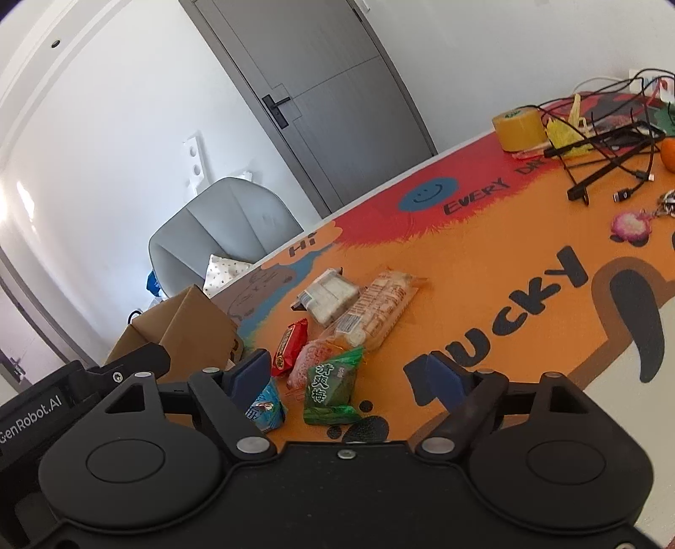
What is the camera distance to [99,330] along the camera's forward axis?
2.117m

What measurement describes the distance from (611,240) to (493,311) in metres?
0.128

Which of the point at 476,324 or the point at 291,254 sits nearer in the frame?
the point at 476,324

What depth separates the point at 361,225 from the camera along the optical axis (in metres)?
0.461

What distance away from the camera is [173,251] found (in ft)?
2.829

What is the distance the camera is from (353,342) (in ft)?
0.800

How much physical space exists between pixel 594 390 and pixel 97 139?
2.425 m

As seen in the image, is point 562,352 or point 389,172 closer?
point 562,352

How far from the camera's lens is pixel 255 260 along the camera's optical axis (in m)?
0.990

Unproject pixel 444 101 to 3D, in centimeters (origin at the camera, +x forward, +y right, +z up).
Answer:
(133.3, 48.4, 87.8)

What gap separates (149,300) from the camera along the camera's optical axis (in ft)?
6.778

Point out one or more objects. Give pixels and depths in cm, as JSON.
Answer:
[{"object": "green plum packet", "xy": [333, 386], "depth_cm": 20.4}, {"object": "long biscuit pack", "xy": [375, 310], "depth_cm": 25.8}]

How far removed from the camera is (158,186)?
1.702 m

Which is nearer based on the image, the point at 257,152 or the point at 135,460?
the point at 135,460

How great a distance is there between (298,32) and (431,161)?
1.560 metres

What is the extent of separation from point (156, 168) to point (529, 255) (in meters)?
2.068

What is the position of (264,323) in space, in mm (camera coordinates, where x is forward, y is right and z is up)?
(385, -103, -56)

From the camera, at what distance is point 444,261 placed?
298 millimetres
